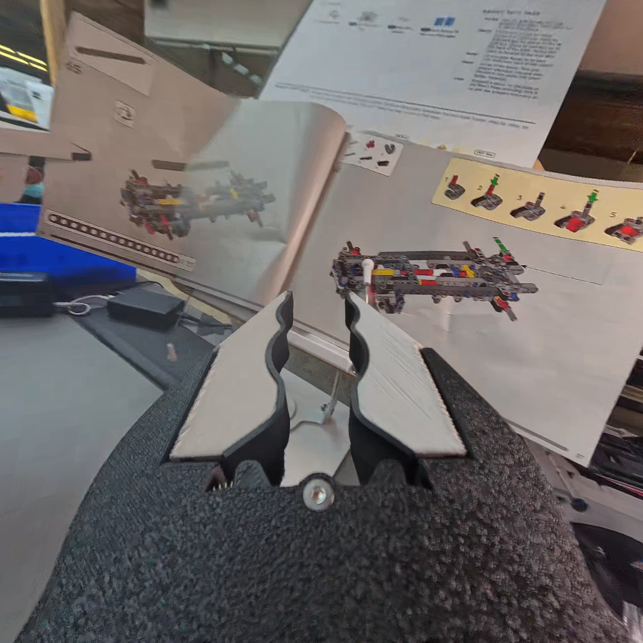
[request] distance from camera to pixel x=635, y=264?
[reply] 179 millimetres
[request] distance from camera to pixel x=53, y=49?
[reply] 3605 millimetres
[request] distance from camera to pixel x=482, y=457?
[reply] 62 millimetres
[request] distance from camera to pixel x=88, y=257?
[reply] 514 millimetres
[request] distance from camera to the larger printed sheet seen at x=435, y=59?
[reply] 255 millimetres
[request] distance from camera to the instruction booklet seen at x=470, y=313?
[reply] 210 millimetres
